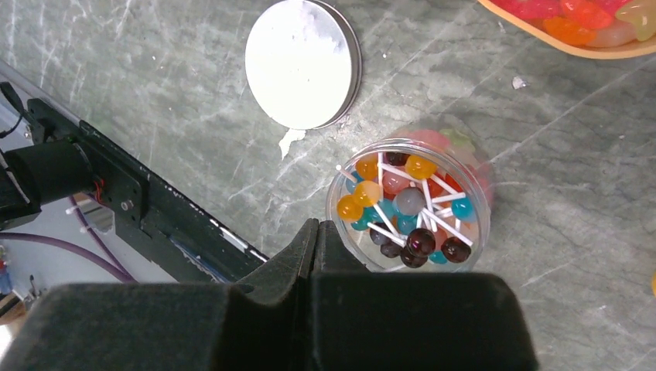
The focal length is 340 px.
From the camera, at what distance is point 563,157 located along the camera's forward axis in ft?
0.59

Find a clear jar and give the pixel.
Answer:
[464,158]

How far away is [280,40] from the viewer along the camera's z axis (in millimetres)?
218

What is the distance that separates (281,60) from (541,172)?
173 millimetres

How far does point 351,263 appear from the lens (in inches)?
3.65

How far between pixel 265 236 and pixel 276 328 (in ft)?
0.87

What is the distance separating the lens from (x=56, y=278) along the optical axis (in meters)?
0.59

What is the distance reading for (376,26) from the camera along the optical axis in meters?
0.20

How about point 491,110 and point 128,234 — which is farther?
point 128,234

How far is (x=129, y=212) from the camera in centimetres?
37.8

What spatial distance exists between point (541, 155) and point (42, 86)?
51.5 cm

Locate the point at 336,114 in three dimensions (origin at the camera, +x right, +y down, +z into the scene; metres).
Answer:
(0.001, -0.046, 0.219)

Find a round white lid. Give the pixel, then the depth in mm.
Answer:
[304, 62], 216 mm

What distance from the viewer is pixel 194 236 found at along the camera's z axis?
14.01 inches

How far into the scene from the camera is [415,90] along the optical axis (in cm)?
20.2

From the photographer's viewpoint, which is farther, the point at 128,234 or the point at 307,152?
the point at 128,234

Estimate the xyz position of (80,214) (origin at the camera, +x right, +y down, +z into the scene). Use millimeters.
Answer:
(-341, 41, 448)

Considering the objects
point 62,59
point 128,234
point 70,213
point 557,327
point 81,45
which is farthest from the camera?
point 70,213

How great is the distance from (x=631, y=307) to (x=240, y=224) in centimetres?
28.9
